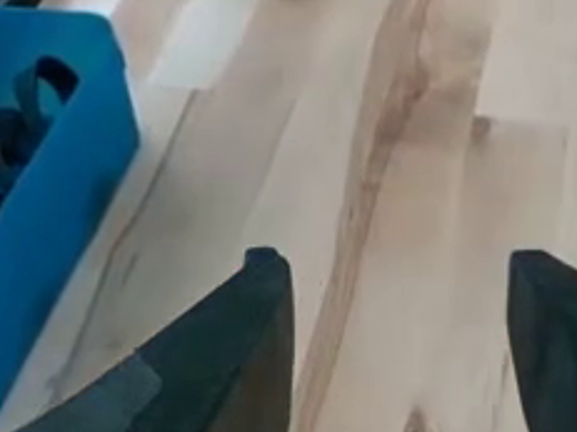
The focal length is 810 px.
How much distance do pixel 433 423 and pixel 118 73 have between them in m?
0.202

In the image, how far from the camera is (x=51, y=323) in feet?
1.154

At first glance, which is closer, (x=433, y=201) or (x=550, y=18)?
(x=433, y=201)

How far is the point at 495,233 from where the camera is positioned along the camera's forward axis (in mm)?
335

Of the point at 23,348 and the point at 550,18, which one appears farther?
the point at 550,18

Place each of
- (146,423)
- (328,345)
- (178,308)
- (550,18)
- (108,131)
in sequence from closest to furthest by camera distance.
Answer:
(146,423)
(328,345)
(178,308)
(108,131)
(550,18)

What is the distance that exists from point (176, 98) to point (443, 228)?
0.160 meters

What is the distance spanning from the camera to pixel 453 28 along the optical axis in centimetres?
41.1

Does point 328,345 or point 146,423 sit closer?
point 146,423

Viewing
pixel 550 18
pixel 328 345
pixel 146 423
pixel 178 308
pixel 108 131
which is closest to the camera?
pixel 146 423

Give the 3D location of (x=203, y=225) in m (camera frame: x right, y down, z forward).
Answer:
(-0.038, 0.004, 0.367)

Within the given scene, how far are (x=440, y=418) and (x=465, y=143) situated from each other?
0.129 metres

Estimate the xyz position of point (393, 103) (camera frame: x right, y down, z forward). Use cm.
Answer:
(5.1, -5.5, 38.8)

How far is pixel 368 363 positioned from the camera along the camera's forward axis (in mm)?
314

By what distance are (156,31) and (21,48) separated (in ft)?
0.277

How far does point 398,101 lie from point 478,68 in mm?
44

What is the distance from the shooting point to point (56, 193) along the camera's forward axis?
1.102ft

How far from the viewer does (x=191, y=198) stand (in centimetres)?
37.7

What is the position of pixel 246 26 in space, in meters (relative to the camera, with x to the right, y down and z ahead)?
(-0.023, -0.105, 0.442)

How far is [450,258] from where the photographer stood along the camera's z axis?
333mm

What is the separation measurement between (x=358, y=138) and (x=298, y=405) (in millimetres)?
131

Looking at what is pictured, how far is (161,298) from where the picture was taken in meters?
0.349

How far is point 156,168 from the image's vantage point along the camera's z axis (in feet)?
1.289
